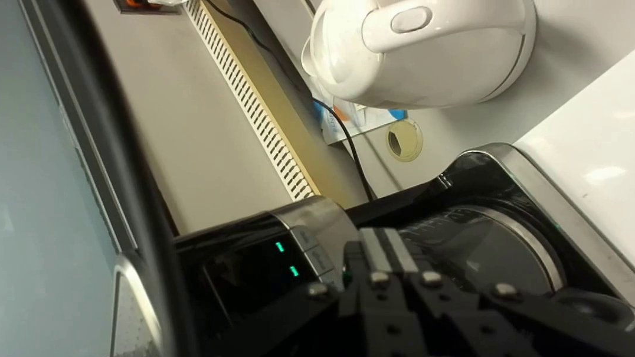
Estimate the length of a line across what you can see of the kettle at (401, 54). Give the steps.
Real size: about 26.0 cm
Edges: (302, 54), (530, 54)
Apparent size = 530 - 302 = 228 px
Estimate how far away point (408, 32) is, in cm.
36.9
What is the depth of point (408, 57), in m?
0.40
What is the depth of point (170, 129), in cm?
70.4
